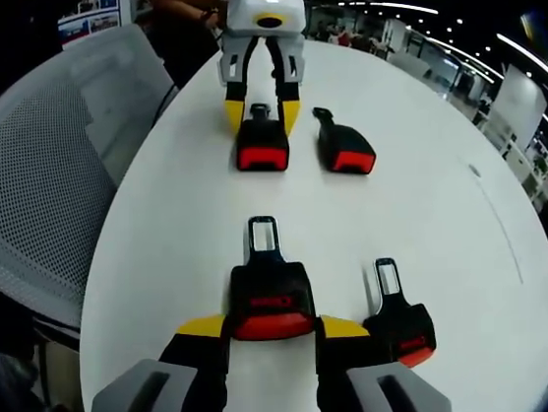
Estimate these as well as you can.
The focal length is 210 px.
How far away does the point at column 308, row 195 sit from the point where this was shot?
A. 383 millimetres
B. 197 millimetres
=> B
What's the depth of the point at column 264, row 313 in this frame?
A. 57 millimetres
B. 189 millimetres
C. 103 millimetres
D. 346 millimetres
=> C
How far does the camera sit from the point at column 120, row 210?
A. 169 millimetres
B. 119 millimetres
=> A
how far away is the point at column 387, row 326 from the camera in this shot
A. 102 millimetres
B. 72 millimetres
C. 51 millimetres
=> A
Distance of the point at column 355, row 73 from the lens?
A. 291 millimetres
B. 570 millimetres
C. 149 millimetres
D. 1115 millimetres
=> B
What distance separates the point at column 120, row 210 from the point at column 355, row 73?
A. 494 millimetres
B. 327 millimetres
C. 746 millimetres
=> C
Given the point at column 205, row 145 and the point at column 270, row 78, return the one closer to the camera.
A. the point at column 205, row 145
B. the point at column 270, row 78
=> A
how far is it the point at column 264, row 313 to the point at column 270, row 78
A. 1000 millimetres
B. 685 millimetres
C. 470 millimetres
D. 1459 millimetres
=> C
